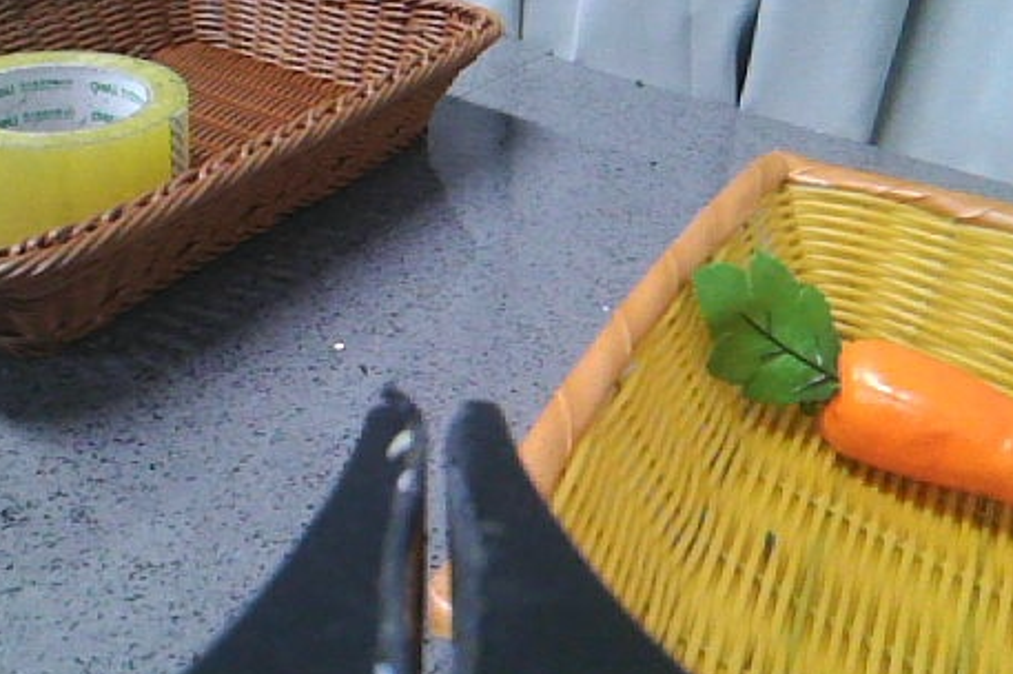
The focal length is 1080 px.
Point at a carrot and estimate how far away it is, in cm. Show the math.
Location: (896, 409)
Endpoints: (877, 467), (936, 360)
Apparent size = √((936 - 877)² + (467 - 360)²) = 122 px
Real size ≈ 3.9 cm
Distance from the camera = focal length × real size / apparent size = 1080 × 3.9 / 122 = 34.5 cm
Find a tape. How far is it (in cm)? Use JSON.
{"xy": [34, 143], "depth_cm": 41.2}
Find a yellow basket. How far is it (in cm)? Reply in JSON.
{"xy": [847, 597], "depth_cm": 31.1}
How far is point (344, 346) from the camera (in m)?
0.417
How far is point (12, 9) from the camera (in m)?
0.572
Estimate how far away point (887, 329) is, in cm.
41.6
